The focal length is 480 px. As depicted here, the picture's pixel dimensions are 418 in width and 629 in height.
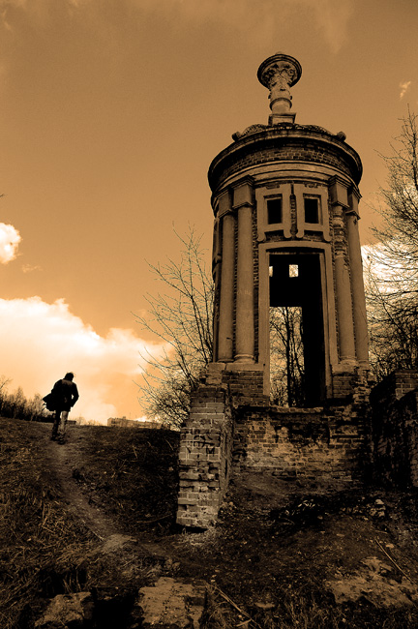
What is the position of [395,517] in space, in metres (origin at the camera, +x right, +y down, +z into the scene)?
(2.50, 2.72, 6.38)

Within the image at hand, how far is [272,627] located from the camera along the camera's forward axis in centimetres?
446

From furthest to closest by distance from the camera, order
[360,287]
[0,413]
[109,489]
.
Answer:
[0,413], [360,287], [109,489]

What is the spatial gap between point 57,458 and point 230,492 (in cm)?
374

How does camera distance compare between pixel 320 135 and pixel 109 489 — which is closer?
pixel 109 489

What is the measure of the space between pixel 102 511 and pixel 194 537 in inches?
72.0

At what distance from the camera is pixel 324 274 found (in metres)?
9.80

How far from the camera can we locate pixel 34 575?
532 centimetres

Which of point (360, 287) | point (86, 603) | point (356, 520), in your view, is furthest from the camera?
point (360, 287)

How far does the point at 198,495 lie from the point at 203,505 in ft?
0.49

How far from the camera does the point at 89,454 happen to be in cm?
958

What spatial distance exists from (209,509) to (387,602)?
263 cm

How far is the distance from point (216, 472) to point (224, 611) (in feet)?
7.32

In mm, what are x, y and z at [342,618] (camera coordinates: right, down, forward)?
(1303, 2979, 4652)

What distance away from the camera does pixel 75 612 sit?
4609mm

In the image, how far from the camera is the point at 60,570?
534 centimetres

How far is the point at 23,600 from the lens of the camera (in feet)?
16.1

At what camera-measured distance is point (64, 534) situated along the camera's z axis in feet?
21.4

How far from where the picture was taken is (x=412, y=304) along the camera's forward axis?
10.8 meters

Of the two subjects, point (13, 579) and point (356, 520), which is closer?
point (13, 579)

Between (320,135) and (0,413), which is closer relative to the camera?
(320,135)

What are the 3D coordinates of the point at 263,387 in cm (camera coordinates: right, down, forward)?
(103, 138, 895)

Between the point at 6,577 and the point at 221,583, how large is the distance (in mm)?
2431
